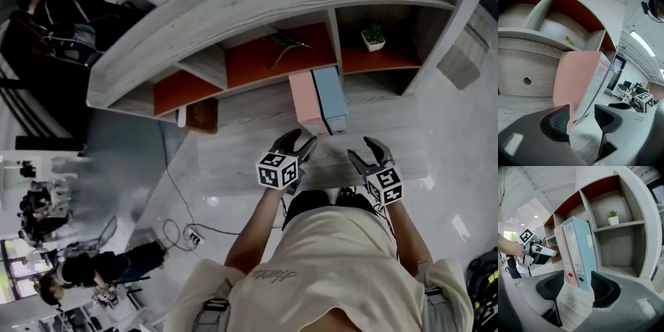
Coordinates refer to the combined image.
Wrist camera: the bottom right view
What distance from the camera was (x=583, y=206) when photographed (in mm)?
327

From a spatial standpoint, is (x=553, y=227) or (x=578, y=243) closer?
(x=578, y=243)

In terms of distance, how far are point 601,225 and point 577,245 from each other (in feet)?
0.897

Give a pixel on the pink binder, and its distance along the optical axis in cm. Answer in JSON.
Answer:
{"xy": [563, 253], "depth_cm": 19.2}

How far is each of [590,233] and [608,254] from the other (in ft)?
0.758

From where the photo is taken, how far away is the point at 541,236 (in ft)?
9.061

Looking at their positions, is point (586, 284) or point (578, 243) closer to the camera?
point (578, 243)

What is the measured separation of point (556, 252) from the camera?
0.181 metres

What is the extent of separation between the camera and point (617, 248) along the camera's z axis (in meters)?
0.304

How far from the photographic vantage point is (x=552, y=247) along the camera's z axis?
1.899ft

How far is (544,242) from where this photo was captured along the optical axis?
3006 millimetres

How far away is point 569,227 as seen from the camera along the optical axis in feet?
0.485

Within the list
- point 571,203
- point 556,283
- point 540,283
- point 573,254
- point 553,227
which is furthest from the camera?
point 553,227

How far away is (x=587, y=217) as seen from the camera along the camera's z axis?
345mm

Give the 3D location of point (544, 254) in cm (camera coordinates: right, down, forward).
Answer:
(-13.7, 2.3, 15.8)

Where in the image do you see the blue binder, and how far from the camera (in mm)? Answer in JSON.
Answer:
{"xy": [578, 250], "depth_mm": 157}

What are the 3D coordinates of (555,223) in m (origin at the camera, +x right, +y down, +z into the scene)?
(-0.222, -0.228, 0.372)

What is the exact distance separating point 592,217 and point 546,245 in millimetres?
3862

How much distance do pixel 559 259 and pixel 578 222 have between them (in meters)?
0.636
